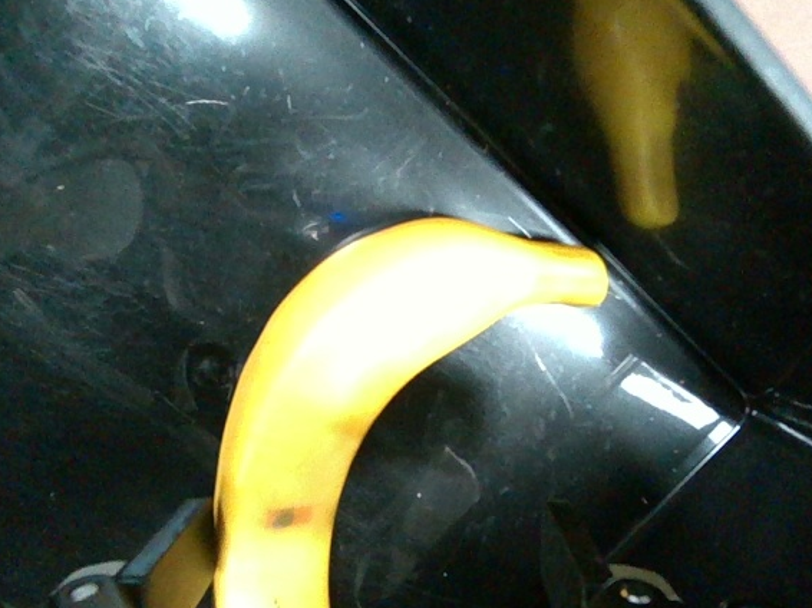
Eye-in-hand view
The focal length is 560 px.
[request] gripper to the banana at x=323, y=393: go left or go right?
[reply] left
